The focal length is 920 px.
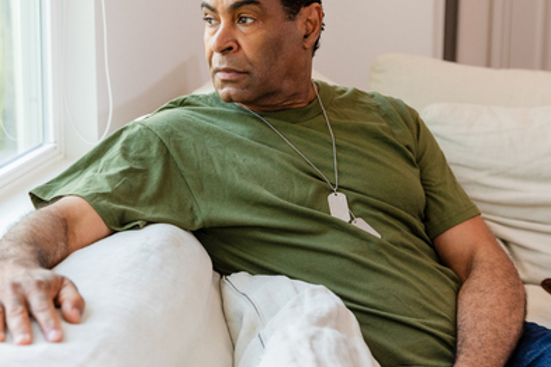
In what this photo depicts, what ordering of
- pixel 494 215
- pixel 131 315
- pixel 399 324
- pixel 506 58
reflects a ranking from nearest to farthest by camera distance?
pixel 131 315 < pixel 399 324 < pixel 494 215 < pixel 506 58

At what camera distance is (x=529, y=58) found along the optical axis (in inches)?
160

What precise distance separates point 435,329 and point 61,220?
1.85ft

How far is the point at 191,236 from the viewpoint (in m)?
1.32

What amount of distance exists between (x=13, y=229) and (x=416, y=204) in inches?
27.2

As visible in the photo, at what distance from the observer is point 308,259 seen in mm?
1389

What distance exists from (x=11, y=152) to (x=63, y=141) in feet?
0.50

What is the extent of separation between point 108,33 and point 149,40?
272mm

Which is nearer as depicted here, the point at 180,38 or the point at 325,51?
the point at 180,38

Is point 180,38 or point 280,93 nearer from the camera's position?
point 280,93

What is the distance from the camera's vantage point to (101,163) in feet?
4.45

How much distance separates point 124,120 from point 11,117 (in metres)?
0.27

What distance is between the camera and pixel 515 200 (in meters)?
1.82

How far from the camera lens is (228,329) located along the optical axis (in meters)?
1.23

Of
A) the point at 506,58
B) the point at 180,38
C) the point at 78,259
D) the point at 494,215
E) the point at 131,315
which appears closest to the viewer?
the point at 131,315

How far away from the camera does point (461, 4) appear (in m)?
4.01

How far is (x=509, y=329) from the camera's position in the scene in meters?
1.38

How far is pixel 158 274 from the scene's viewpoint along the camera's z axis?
42.8 inches

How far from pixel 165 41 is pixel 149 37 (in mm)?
128

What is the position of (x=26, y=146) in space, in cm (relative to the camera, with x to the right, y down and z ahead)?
(-52, -8, 190)

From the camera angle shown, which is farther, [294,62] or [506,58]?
[506,58]

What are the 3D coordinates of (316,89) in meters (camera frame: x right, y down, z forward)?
(0.07, -0.16, 1.61)

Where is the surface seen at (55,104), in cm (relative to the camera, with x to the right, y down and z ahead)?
(-46, -17, 192)
